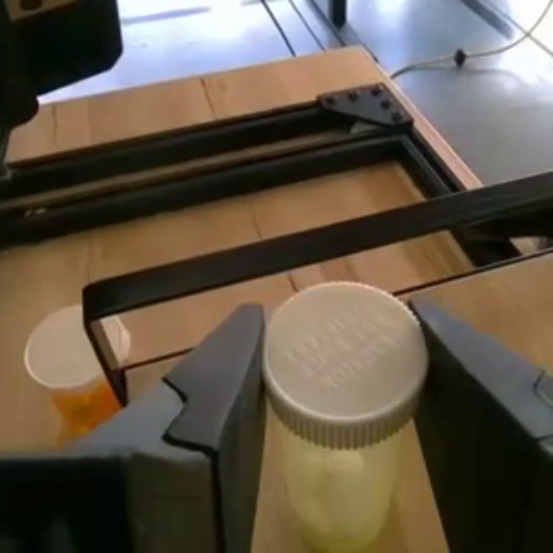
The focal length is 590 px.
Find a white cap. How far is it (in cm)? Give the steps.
Pixel: (342, 342)
Edges: (344, 283), (344, 448)
Span in the image = 448 - 283 = 165 px
Physical span ≈ 2.6 cm
Depth = focal length × physical span / span in the image = 590 × 2.6 / 165 = 9.3 cm
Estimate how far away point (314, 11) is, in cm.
268.5
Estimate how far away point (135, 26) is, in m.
2.64
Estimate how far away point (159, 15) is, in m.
2.72
